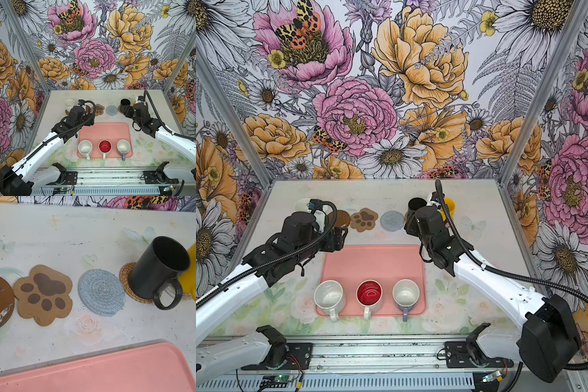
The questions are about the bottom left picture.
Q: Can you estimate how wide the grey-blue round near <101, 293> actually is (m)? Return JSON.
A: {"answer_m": 0.108}
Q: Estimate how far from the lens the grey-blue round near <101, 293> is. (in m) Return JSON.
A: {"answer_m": 0.406}
